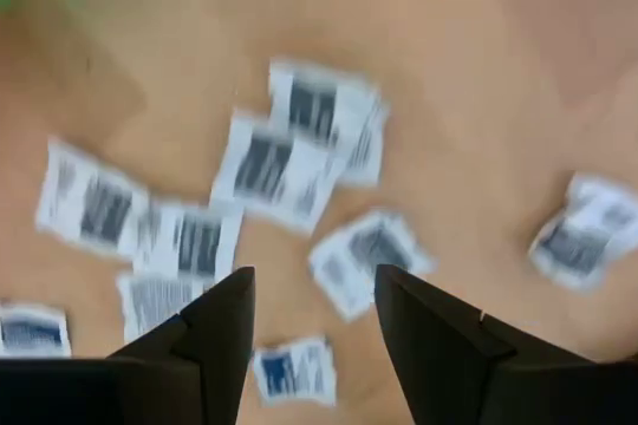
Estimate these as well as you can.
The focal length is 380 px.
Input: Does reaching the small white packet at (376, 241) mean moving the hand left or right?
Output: right
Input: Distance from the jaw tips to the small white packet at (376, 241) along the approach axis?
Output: approx. 3.2 inches
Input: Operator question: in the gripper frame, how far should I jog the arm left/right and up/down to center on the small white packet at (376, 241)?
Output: right by 1.6 inches and down by 1.0 inches
